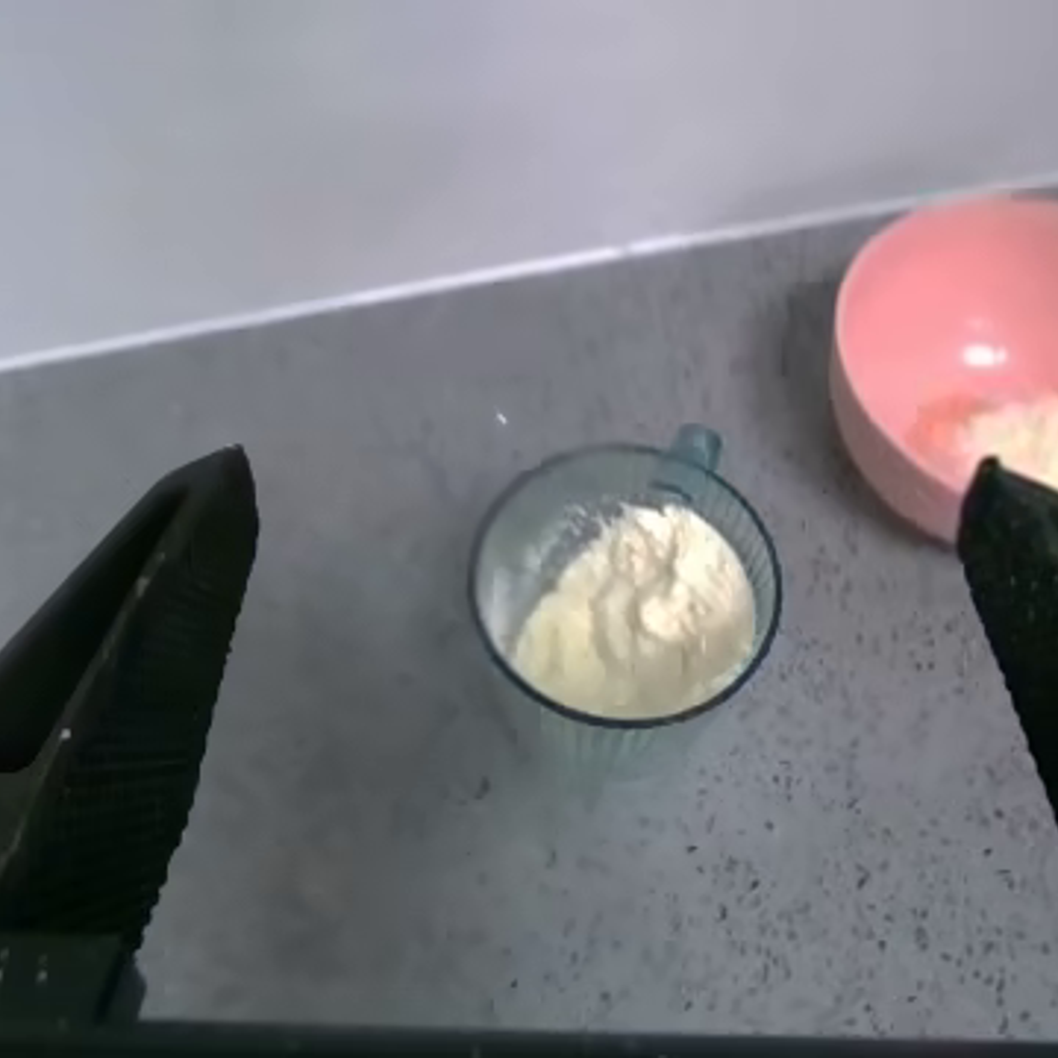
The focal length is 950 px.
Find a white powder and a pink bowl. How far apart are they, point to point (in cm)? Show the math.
White powder: pixel (636, 636), depth ≈ 27.3 cm
Pink bowl: pixel (1015, 298), depth ≈ 37.8 cm
Offset across the image ≈ 20.6 cm
Depth offset = 37.8 - 27.3 = 10.5 cm
Total distance = √(offset across the image² + depth offset²) = √(20.6² + 10.5²) = 23.1 cm
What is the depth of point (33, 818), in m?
0.072
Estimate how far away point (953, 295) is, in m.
0.377
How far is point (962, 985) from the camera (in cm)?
30.2
